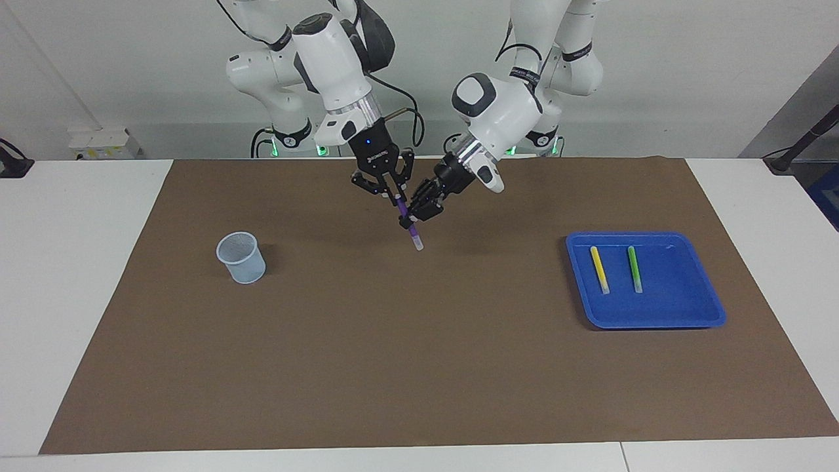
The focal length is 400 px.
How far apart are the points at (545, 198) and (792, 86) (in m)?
1.64
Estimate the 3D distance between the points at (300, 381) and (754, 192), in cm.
137.8
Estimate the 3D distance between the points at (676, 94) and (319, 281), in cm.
183.2
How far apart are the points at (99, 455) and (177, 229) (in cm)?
53.7
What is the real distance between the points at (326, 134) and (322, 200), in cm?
49.7
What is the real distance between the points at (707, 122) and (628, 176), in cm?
117.0
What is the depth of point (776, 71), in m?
1.77
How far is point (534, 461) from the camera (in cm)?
77.3
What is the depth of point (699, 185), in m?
1.21
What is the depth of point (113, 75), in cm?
164.4
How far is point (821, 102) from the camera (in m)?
2.22
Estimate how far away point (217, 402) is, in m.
0.83
